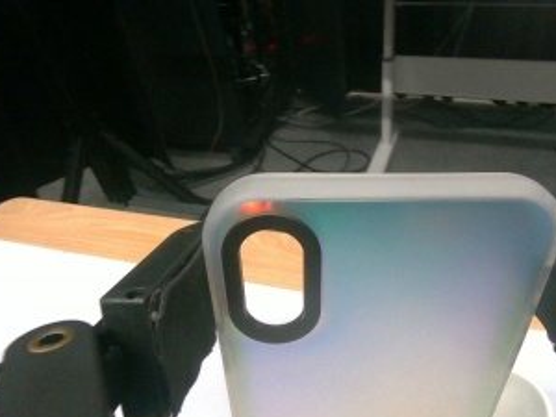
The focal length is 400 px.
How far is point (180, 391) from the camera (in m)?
0.073
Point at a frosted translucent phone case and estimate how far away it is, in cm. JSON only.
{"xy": [390, 306], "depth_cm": 8.1}
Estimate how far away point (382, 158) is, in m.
1.666
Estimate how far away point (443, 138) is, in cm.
182.1
